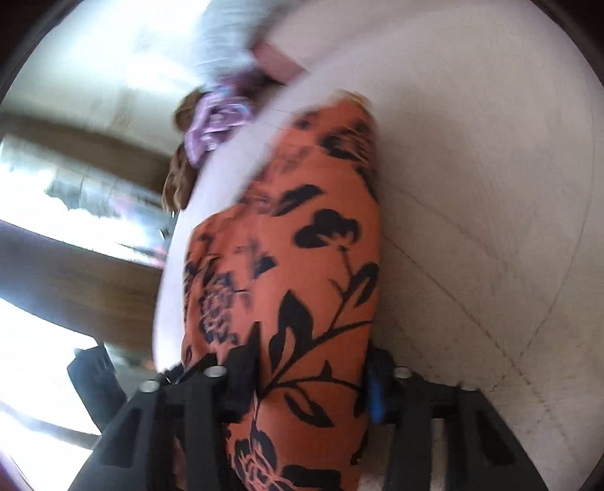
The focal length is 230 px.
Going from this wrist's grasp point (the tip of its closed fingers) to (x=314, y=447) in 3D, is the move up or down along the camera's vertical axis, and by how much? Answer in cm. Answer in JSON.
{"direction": "down", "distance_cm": 4.8}

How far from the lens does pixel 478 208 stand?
0.111m

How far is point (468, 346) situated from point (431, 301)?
0.036 m

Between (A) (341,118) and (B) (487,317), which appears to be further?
(A) (341,118)

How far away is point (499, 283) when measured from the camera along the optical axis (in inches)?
3.59

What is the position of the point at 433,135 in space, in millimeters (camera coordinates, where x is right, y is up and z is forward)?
(103, 98, 146)

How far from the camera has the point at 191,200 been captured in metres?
0.684

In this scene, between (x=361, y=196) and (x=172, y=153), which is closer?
(x=361, y=196)

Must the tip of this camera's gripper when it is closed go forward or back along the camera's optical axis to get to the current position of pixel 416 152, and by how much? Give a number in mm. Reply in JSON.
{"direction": "forward", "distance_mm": 27}

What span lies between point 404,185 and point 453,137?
0.060 m

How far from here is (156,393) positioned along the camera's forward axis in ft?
0.195

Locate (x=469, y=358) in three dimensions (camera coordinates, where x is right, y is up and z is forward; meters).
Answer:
(0.087, -0.054, 0.092)

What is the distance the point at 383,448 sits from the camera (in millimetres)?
102

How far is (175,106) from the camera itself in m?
0.853

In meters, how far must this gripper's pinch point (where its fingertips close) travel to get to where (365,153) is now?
0.114

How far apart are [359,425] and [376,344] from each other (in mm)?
58

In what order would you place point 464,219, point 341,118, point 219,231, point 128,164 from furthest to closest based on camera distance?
1. point 128,164
2. point 219,231
3. point 341,118
4. point 464,219

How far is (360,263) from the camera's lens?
0.350ft

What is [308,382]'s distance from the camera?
0.292 feet

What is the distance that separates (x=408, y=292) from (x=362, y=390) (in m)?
0.068

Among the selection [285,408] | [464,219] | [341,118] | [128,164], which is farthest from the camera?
[128,164]

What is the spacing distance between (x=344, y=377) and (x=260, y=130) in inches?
19.01

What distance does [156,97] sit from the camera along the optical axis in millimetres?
753

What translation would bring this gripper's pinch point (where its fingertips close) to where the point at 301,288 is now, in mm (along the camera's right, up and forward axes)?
(-3, 22, -24)

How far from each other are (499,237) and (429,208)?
0.175 ft

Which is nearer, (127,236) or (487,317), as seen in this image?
(487,317)

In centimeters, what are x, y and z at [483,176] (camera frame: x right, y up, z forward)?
(11.6, 5.3, 11.1)
